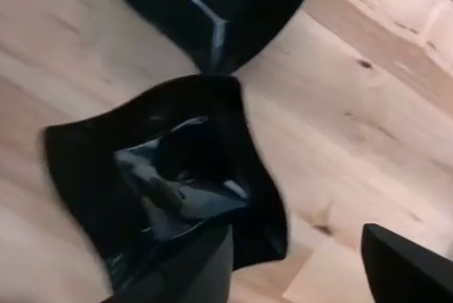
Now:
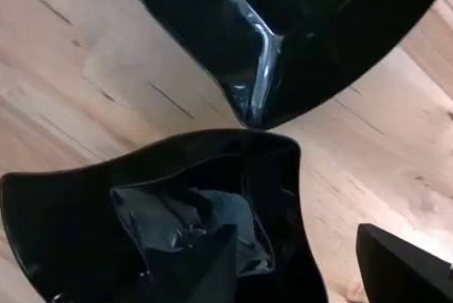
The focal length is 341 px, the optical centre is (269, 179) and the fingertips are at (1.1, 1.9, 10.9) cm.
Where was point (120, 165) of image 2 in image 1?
[119, 118]
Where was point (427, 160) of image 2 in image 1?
[351, 100]
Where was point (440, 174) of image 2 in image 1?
[364, 109]
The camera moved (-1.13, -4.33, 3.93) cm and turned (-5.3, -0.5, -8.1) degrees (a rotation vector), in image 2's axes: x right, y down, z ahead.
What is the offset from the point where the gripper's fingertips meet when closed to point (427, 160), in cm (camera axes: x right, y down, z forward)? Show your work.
Same point in image 1: (351, 100)
Lens distortion: small
With the camera's turn undone = (351, 100) rotated by (5.3, 0.5, 8.1) degrees = (369, 79)
Shift in y = 79 − 160 = -81 px
Pixels from centre = 79 − 179 = -100 px
Depth = (focal length × move down − pixels from centre × move ahead) / shift = (341 × (-4.33) − (-100) × 3.93) / (-81) = (-1476.53 − (-393)) / (-81) = -1083.53 / (-81) = 13.4 cm
Right of the camera = (x − centre x) × depth / focal length = (427 − 269) × 13.4 / 341 = 6.2 cm
Down from the camera = (y − centre y) × depth / focal length = (160 − 179) × 13.4 / 341 = -0.7 cm
Offset = (right, down, depth) − fingertips = (6.2, -0.7, 13.4) − (1.1, 1.9, 10.9) = (5.1, -2.6, 2.5) cm
Is that point where the fingertips would close? no
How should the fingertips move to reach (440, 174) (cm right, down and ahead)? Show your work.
Same point in image 1: (364, 109)
Lens distortion: small
With the camera's turn undone = (364, 109) rotated by (5.3, 0.5, 8.1) degrees = (381, 90)
Shift in y = 90 − 174 = -84 px
Pixels from centre = 90 − 179 = -89 px
Depth = (focal length × move down − pixels from centre × move ahead) / shift = (341 × (-4.33) − (-89) × 3.93) / (-84) = (-1476.53 − (-349.77)) / (-84) = -1126.76 / (-84) = 13.4 cm
Right of the camera = (x − centre x) × depth / focal length = (440 − 269) × 13.4 / 341 = 6.7 cm
Down from the camera = (y − centre y) × depth / focal length = (174 − 179) × 13.4 / 341 = -0.2 cm
Offset = (right, down, depth) − fingertips = (6.7, -0.2, 13.4) − (1.1, 1.9, 10.9) = (5.6, -2.1, 2.5) cm
Is that point where the fingertips would close? no
